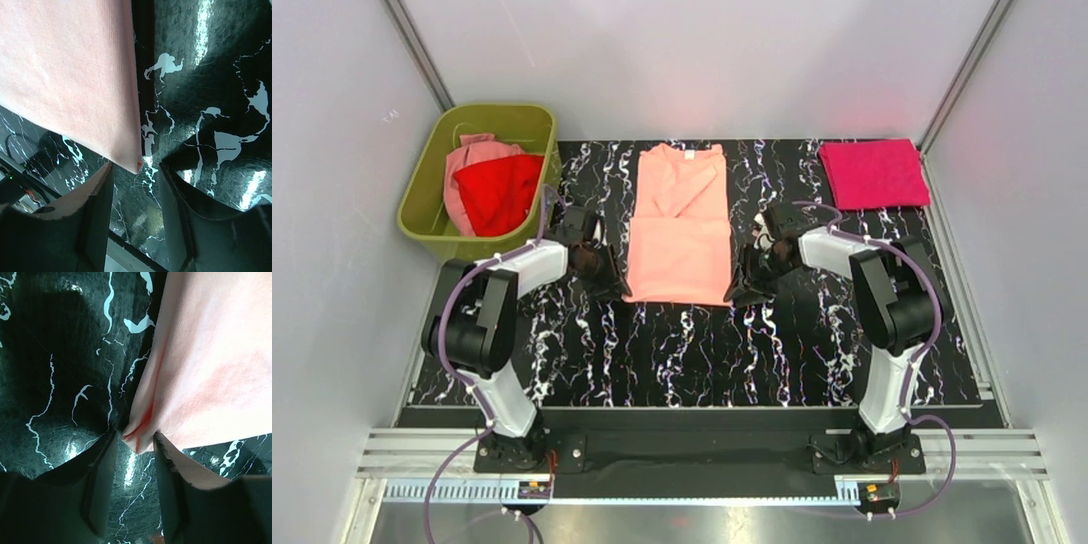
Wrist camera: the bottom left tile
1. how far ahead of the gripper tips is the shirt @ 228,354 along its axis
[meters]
0.031 meters
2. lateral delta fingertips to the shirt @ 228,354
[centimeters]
5.7 centimeters to the right
